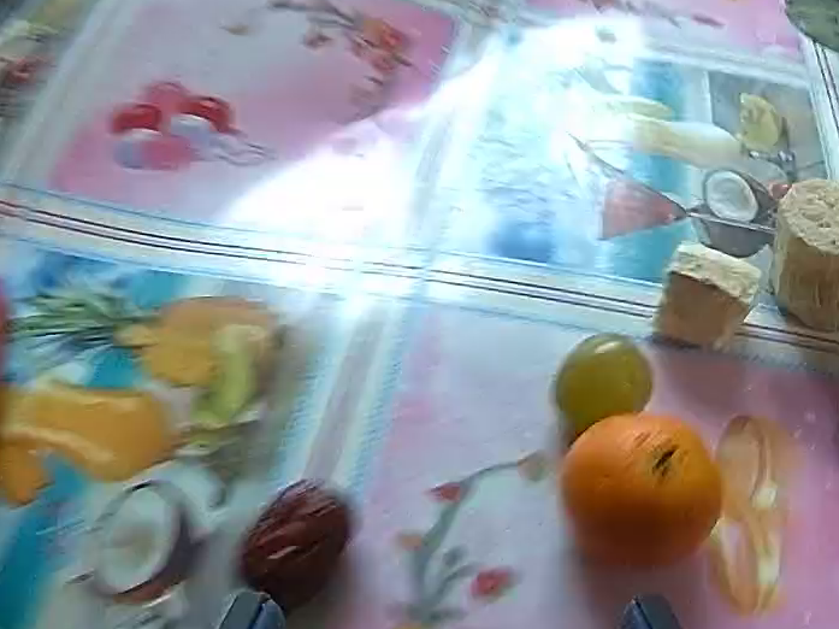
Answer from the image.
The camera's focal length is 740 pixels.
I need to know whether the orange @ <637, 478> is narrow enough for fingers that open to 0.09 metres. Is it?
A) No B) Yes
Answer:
B
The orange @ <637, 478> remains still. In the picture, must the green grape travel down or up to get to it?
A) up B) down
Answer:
B
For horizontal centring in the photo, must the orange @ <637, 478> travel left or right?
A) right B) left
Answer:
B
